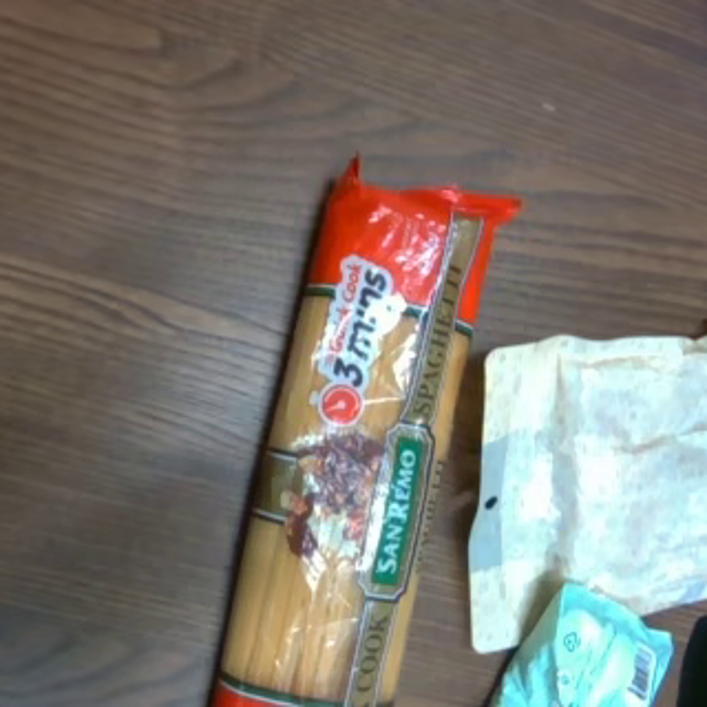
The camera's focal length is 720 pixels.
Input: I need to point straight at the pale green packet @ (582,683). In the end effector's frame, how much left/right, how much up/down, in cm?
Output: 14 to the right, 20 down
